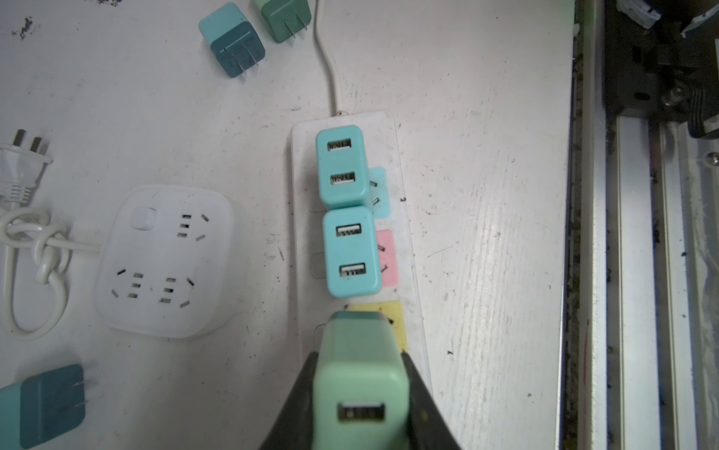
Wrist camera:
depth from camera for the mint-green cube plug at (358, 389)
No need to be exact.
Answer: About 6 centimeters
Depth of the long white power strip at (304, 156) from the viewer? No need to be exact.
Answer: About 18 centimeters
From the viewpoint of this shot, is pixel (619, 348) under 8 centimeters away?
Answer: No
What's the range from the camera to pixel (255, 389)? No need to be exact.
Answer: About 18 centimeters
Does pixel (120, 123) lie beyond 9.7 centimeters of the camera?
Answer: Yes
